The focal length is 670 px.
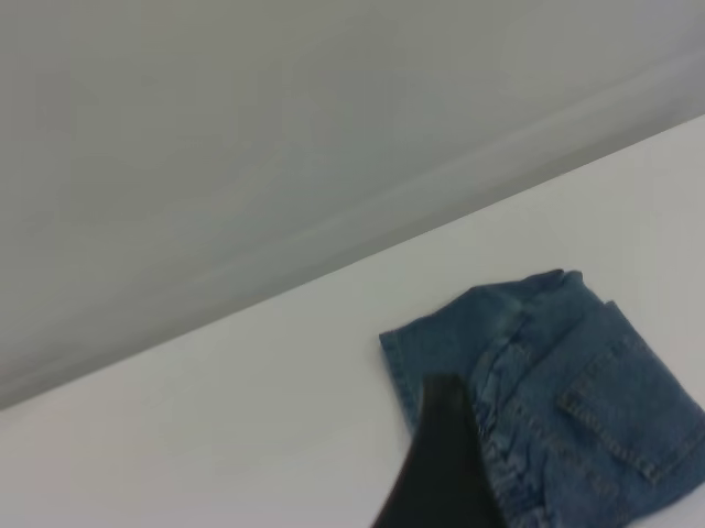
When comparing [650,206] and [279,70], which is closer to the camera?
[279,70]

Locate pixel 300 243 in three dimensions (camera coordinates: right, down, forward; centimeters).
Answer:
(-7.6, -3.7, 85.9)

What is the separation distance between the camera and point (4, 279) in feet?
2.31

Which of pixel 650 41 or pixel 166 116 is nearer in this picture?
pixel 166 116

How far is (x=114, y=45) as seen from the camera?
0.58m

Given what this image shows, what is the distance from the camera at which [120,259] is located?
2.467 feet

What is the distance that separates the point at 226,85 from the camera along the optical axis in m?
0.65

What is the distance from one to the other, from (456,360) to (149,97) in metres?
0.41

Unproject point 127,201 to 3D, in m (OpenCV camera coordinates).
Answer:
(-0.240, -0.073, 0.702)

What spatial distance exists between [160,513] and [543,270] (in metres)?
0.51

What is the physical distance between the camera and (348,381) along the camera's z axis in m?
0.76

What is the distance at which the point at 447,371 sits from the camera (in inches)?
28.94

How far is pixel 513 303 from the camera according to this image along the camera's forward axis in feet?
2.48

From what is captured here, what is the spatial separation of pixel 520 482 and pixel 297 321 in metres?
0.32

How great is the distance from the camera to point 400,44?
694 mm

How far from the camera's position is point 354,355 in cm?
77.6

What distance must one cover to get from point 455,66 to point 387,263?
0.26 meters

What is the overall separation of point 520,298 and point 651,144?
13.88 inches

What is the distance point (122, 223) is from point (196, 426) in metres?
0.23

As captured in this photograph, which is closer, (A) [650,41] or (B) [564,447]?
(B) [564,447]

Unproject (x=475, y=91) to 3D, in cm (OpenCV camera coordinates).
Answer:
(13.4, -21.0, 78.6)
